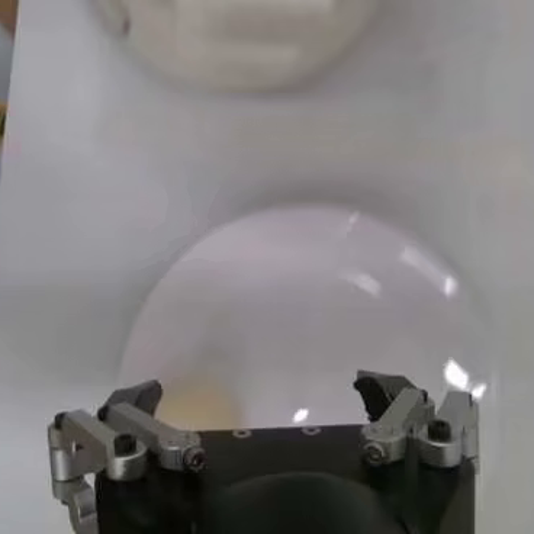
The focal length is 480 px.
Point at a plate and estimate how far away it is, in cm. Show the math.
Location: (304, 274)
Edge pixels: (137, 323), (472, 308)
Size in pixels = √((472 - 137)² + (323 - 308)²) = 335 px
True size ≈ 29.5 cm
Distance from the camera = focal length × true size / size in pixels = 480 × 29.5 / 335 = 42.3 cm
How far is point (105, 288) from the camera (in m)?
0.404
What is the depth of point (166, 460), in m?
0.146
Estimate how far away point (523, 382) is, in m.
0.433
